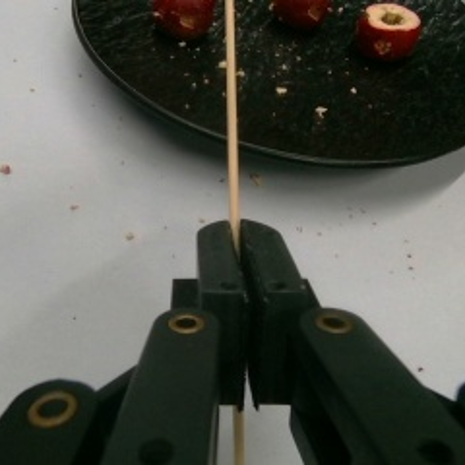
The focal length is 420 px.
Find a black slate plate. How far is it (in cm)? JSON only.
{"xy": [409, 109], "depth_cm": 18.5}
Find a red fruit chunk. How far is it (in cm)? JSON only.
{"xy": [386, 33], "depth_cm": 19.8}
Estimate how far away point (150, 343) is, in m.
0.066
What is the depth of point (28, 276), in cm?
13.6
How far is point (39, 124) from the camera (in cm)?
17.5
